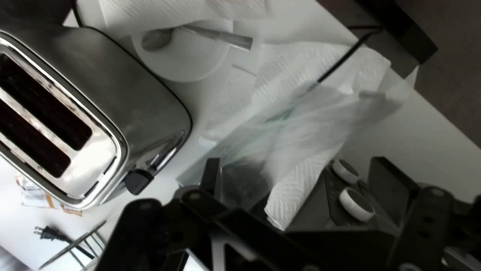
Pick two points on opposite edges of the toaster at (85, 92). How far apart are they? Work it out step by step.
True span ≈ 23.0 cm
Edges: (20, 171), (122, 48)
Apparent span = √((122 - 20)² + (171 - 48)²) = 160 px
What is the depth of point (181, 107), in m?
0.46
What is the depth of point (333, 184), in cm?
36.8
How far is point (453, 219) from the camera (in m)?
0.11
